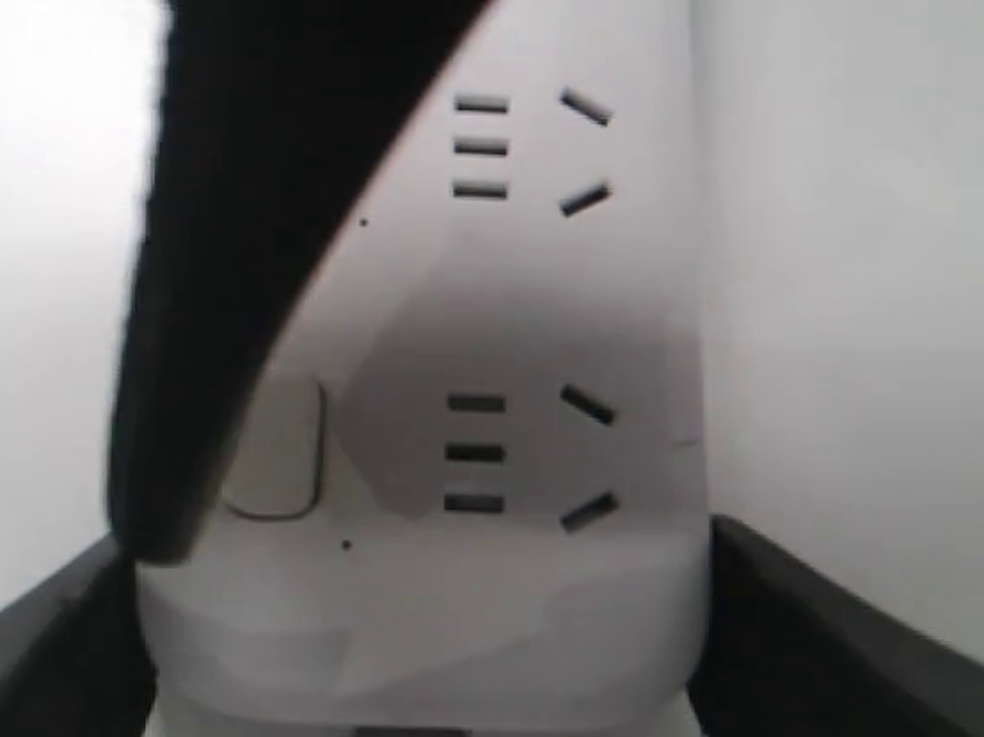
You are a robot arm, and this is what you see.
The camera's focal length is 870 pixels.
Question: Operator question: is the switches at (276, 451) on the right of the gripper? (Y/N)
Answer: N

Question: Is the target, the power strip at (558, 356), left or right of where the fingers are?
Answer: right

